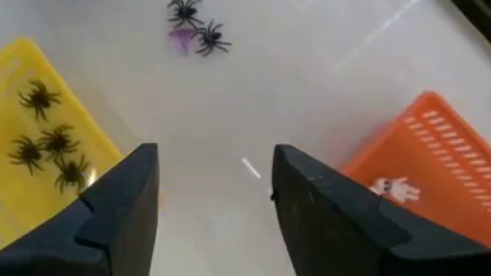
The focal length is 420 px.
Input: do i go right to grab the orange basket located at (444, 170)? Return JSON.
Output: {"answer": true}
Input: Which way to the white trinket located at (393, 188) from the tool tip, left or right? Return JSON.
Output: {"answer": "right"}
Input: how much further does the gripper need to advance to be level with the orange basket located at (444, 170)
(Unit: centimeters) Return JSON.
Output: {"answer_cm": 20.5}
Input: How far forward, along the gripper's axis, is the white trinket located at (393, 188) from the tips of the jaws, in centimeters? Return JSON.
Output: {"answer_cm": 19.1}
